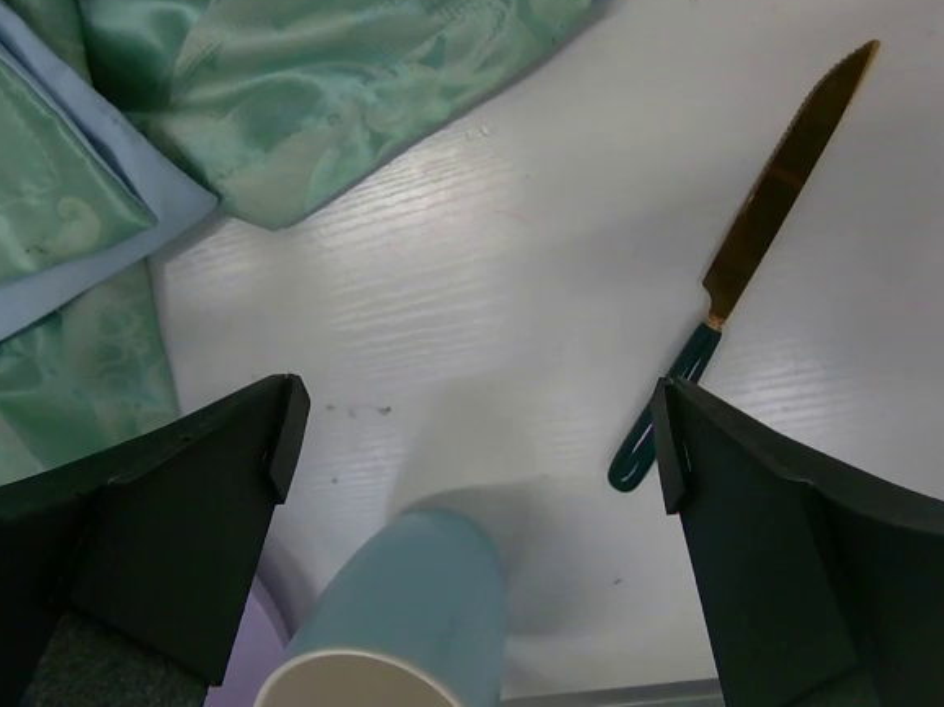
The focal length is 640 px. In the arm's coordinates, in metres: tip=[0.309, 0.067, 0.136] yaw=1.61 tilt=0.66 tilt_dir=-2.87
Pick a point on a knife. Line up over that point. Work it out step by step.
Knife: pixel (771, 200)
Going straight down, the gripper lands at: (541, 289)
Offset right in the picture ~ 0.088 m
Offset up in the picture ~ 0.038 m
Picture right, in the arm's axes = (cos(yaw), sin(yaw)) = (cos(1.61), sin(1.61)) = (-0.039, 0.999)
Picture up, in the arm's axes = (-sin(yaw), cos(yaw)) = (-0.999, -0.039)
Move = offset right * picture right + offset up * picture up = 0.088 * (-0.039, 0.999) + 0.038 * (-0.999, -0.039) = (-0.041, 0.086) m
New position = tip + move = (0.309, 0.067) + (-0.041, 0.086) = (0.268, 0.153) m
Distance to move = sqrt((-0.041)**2 + 0.086**2) = 0.095 m
Lined up before moving (within 0.02 m)? 0.095 >= 0.02, so no
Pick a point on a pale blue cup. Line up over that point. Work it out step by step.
Pale blue cup: pixel (415, 601)
Going straight down, the gripper lands at: (541, 289)
Offset right in the picture ~ -0.035 m
Offset up in the picture ~ -0.103 m
Picture right, in the arm's axes = (cos(yaw), sin(yaw)) = (cos(1.61), sin(1.61)) = (-0.039, 0.999)
Picture up, in the arm's axes = (-sin(yaw), cos(yaw)) = (-0.999, -0.039)
Move = offset right * picture right + offset up * picture up = -0.035 * (-0.039, 0.999) + (-0.103) * (-0.999, -0.039) = (0.104, -0.031) m
New position = tip + move = (0.309, 0.067) + (0.104, -0.031) = (0.413, 0.036) m
Distance to move = sqrt(0.104**2 + (-0.031)**2) = 0.109 m
Lined up before moving (within 0.02 m)? 0.109 >= 0.02, so no
